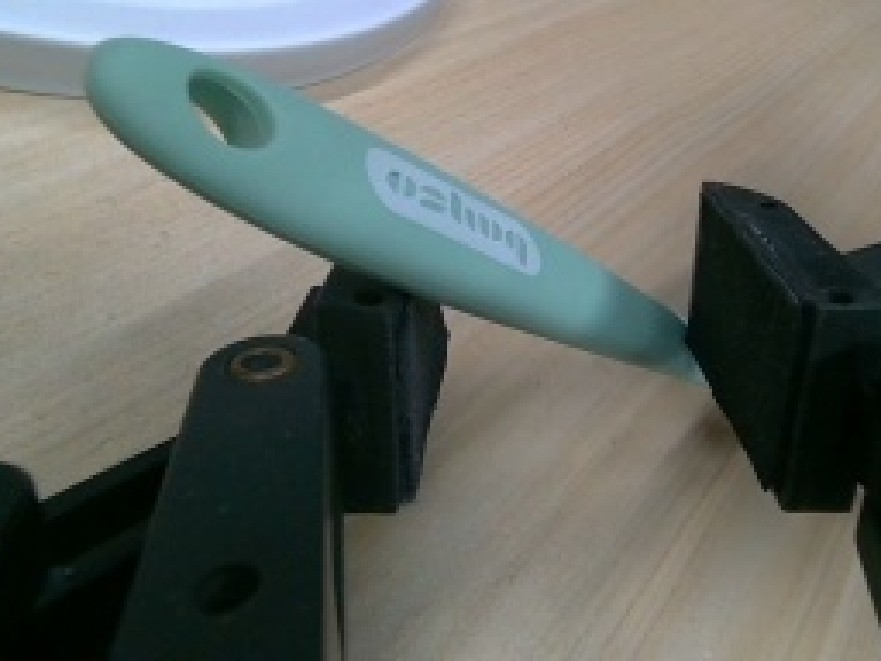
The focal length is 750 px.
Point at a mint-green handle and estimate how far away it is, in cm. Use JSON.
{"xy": [376, 197], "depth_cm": 7.4}
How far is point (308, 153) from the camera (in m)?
0.07
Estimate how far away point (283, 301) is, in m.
0.13
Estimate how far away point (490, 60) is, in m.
0.19
